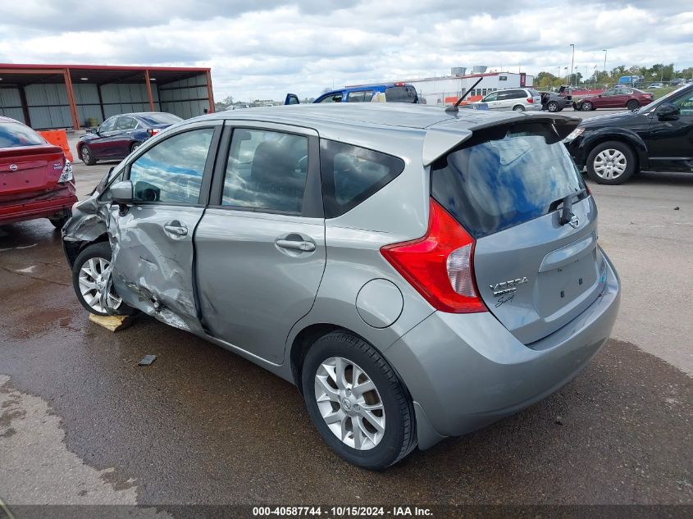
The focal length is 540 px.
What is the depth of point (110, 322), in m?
4.496
